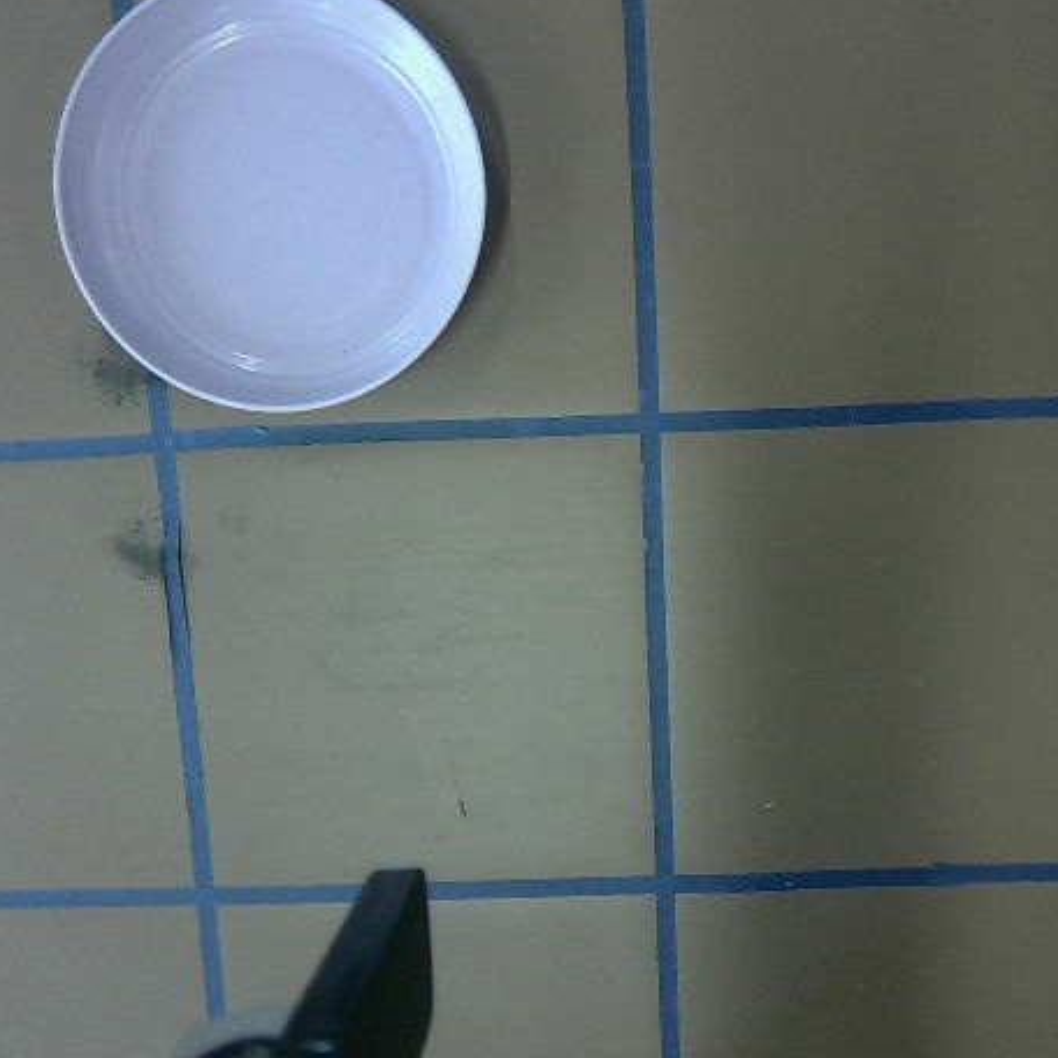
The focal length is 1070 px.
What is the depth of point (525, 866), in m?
0.555
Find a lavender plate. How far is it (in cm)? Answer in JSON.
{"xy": [270, 182], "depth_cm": 51.1}
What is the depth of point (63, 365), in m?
0.527
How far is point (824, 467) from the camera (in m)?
0.526
